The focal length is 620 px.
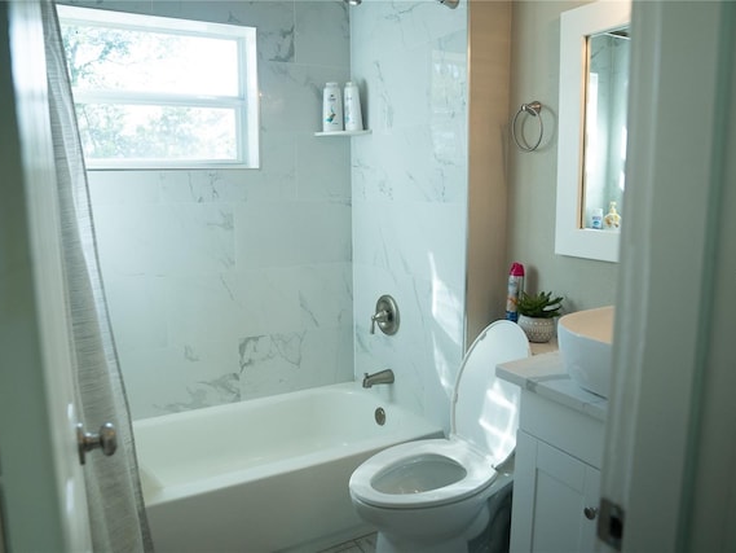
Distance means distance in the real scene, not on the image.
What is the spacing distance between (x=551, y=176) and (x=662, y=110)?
62.0 inches

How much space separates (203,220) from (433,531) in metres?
1.66

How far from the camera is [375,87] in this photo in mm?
2816

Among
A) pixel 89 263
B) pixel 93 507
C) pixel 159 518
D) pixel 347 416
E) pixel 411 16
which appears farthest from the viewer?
pixel 347 416

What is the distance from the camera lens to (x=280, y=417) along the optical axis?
10.0 feet

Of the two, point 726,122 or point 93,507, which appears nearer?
point 726,122

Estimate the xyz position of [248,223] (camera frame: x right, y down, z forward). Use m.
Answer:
(-0.56, -0.25, 2.89)

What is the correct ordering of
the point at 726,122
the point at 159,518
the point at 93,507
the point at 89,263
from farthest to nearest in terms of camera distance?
1. the point at 159,518
2. the point at 89,263
3. the point at 93,507
4. the point at 726,122

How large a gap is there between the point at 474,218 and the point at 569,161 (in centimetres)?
41

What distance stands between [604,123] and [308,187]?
147cm

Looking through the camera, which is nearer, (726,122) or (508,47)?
(726,122)

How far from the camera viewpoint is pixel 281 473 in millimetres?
2291

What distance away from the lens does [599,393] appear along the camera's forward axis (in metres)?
1.40

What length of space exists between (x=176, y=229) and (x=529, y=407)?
1792 mm

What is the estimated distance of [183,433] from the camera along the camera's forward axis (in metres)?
2.83

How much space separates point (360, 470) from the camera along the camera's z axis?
2100 millimetres

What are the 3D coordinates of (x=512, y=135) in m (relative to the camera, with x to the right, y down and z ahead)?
(0.55, -0.53, 2.32)

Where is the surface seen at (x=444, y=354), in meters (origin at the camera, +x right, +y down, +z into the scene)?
(0.31, 0.32, 2.52)

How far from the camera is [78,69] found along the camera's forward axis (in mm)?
2605

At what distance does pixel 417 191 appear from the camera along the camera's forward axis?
2.59 meters

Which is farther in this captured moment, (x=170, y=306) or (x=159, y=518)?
(x=170, y=306)

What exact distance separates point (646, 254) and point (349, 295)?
2.53 m

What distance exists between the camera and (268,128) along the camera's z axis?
286 centimetres
